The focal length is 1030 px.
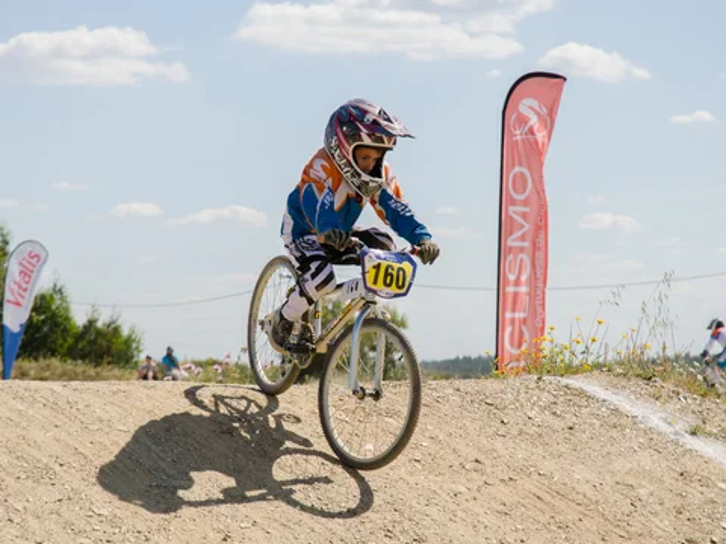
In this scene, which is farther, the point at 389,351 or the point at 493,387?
the point at 493,387

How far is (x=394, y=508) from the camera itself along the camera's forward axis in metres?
6.53

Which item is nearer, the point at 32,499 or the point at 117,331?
the point at 32,499

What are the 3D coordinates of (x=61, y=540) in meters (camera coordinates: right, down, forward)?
(-1.62, 1.44, 5.50)

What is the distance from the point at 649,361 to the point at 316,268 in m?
5.03

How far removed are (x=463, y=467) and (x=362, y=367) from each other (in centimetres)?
116

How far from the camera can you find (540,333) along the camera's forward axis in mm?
15288

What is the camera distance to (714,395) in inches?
408

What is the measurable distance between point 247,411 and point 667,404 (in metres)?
4.31

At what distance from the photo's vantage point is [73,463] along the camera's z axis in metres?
6.34

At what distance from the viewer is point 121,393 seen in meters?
7.63

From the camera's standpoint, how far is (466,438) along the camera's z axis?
7.94m

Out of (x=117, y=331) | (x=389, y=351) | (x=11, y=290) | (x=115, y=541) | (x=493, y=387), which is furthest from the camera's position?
(x=117, y=331)

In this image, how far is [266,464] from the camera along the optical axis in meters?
6.84

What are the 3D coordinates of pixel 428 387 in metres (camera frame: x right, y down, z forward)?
(0.58, 1.02, 9.08)

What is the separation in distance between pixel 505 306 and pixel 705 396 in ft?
16.0

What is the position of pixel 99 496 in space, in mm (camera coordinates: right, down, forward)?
(-1548, 1317, 6008)

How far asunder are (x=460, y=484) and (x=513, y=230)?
8365mm

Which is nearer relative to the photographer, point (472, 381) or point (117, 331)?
point (472, 381)

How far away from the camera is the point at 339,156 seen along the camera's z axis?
277 inches

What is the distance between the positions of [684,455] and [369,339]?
11.0 ft

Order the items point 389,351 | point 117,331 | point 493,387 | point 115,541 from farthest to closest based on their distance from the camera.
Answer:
1. point 117,331
2. point 493,387
3. point 389,351
4. point 115,541

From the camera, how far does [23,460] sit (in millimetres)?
6265
